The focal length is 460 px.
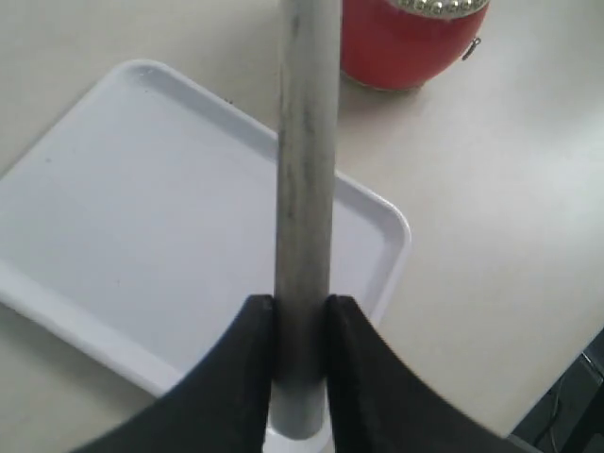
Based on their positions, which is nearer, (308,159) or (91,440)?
(308,159)

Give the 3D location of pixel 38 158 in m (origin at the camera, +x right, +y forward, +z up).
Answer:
(-0.180, 0.322, 0.033)

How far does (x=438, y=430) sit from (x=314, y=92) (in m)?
0.07

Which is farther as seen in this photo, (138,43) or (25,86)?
(138,43)

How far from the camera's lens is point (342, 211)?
0.36 meters

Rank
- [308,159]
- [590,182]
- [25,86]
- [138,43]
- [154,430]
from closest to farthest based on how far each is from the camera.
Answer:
[154,430]
[308,159]
[25,86]
[138,43]
[590,182]

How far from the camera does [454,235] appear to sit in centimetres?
37.2

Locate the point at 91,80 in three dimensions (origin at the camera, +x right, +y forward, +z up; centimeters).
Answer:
(-16.0, 35.7, 9.5)

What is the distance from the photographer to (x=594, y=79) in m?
0.48

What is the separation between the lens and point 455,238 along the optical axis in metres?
0.37

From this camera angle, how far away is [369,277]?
0.34 m

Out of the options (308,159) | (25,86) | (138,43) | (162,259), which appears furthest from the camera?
(138,43)

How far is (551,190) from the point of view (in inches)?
16.17

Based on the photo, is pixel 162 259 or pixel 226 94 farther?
pixel 226 94

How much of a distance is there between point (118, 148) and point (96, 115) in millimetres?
31

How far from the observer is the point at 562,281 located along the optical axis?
37.7 centimetres

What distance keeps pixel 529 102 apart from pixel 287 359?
0.43 m

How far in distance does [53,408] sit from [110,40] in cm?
27.0

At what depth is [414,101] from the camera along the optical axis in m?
0.42

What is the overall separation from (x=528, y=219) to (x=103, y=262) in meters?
0.33

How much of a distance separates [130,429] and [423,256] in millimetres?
319

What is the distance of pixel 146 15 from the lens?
1.284 ft

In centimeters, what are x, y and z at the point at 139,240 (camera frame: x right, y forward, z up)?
(-11.0, 31.7, -2.4)
